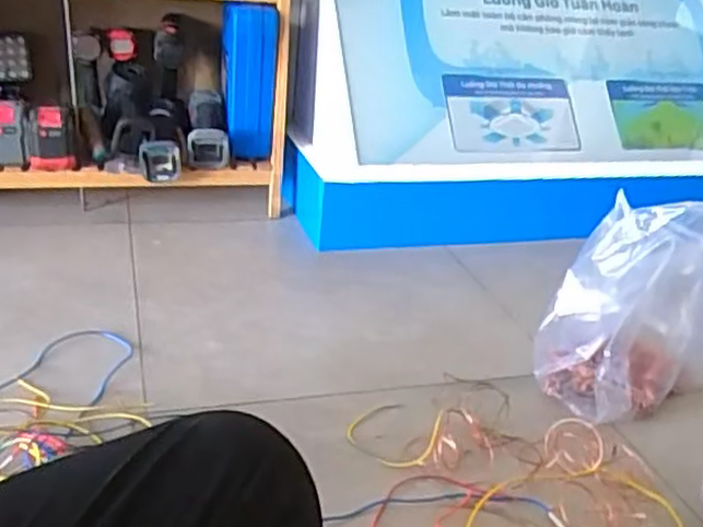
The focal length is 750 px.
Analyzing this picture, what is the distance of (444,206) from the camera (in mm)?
1440

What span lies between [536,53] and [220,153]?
28.38 inches

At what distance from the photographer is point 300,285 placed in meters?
1.30

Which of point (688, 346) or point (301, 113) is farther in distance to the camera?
point (301, 113)

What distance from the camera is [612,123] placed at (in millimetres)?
1609

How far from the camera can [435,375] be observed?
108.1cm

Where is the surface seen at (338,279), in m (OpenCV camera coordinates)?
(-0.023, 0.028, 1.334)

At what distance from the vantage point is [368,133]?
1572 mm

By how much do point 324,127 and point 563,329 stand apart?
73.3cm

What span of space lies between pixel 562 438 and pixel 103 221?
3.056ft

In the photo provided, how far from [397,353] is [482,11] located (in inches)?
33.36

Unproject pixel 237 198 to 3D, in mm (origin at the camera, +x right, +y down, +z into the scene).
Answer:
(-243, -140, 1613)

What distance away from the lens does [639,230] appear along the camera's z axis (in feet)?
3.05

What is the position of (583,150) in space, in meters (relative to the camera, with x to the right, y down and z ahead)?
(0.488, -0.239, 1.579)

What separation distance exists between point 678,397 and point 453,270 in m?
0.44

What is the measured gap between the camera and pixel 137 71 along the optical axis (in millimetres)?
1497

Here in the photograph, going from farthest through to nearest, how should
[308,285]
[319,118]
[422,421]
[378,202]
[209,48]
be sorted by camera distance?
[209,48]
[319,118]
[378,202]
[308,285]
[422,421]

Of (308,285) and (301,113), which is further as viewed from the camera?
(301,113)

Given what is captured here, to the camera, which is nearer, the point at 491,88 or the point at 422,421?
the point at 422,421

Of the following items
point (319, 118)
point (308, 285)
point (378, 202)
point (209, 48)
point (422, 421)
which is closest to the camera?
point (422, 421)

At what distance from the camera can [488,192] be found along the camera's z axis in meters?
1.48

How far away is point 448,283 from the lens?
4.354ft

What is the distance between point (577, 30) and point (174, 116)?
898 mm
